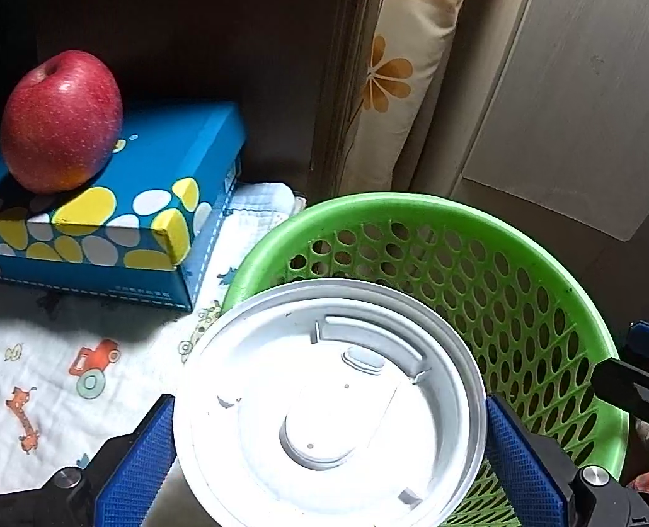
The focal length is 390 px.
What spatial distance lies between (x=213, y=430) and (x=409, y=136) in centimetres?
79.5

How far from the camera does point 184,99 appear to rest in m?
0.29

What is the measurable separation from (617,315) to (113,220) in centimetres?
102.0

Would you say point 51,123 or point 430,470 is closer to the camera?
point 430,470

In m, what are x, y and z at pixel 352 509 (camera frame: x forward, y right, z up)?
(0.094, 0.008, -0.069)

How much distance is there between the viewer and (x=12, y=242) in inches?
7.84

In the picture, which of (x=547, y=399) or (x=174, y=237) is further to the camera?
(x=547, y=399)

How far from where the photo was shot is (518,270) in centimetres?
29.2

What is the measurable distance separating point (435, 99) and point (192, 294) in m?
0.66

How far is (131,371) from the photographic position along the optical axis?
22.1cm

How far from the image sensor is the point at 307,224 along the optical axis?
0.26 meters

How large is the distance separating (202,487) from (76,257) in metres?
0.18

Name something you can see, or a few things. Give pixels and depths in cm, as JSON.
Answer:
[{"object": "blue box", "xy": [108, 215], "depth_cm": 19.4}, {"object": "round white lid", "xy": [331, 424], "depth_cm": 11.0}, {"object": "white plastic lid", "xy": [416, 447], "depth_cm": 10.6}, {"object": "red apple", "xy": [62, 121], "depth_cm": 17.0}, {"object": "patterned cloth", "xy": [14, 330], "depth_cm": 22.8}]

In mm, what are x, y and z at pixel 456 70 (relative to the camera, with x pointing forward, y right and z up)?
(629, 242, 362)

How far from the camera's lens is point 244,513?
0.283 ft

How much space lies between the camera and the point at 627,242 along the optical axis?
1.973 ft

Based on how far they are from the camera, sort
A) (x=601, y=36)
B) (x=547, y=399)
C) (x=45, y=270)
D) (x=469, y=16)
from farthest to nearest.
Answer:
(x=469, y=16)
(x=601, y=36)
(x=547, y=399)
(x=45, y=270)

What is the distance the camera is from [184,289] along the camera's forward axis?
23.8cm
